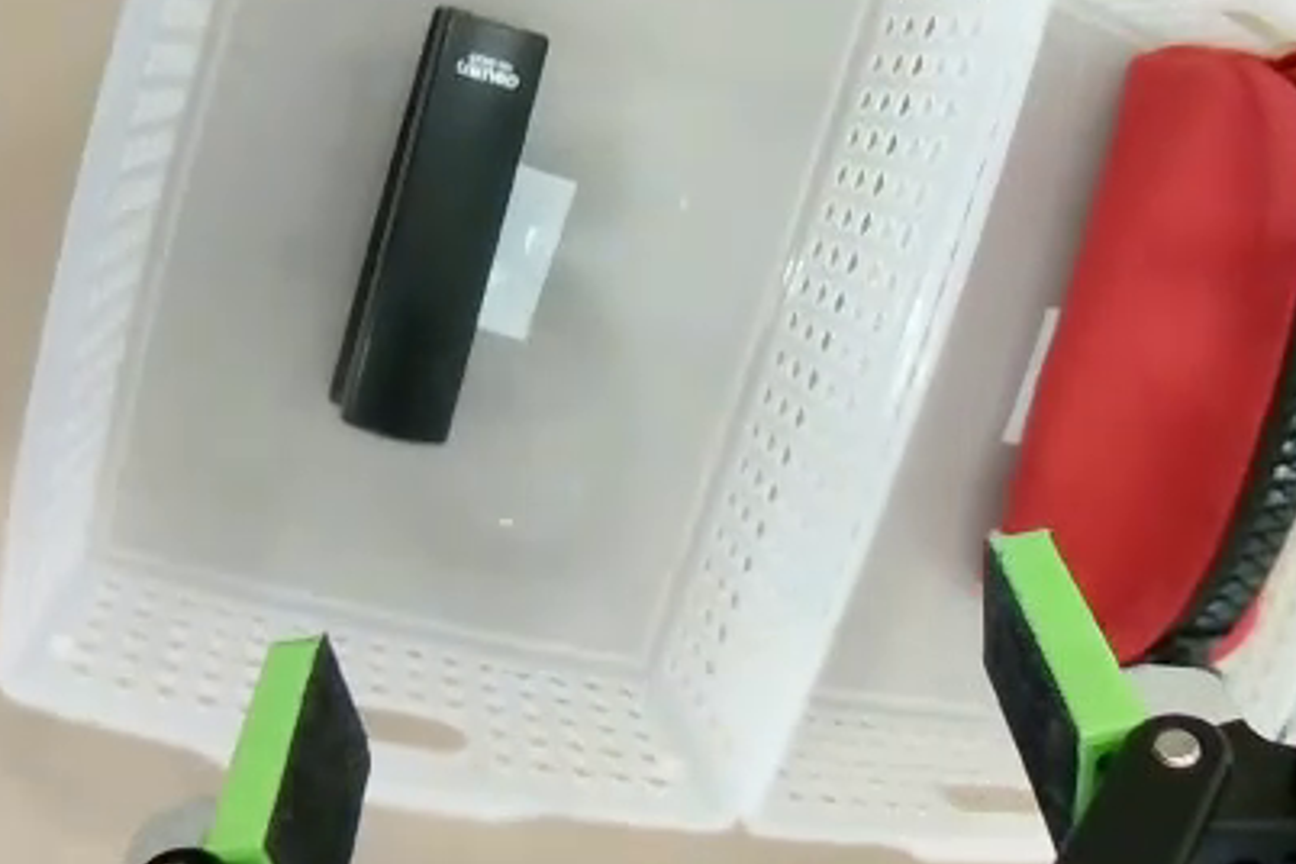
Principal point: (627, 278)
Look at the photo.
Along the camera axes (x forward, y left, z up), how far is the pouch from the camera in each direction? Give signed values in metres.

0.334, -0.169, -0.019

Give three numbers, x, y, z, in metres: the position of the stapler relative to the camera, with axes x forward, y left, z up.

0.291, 0.048, 0.014

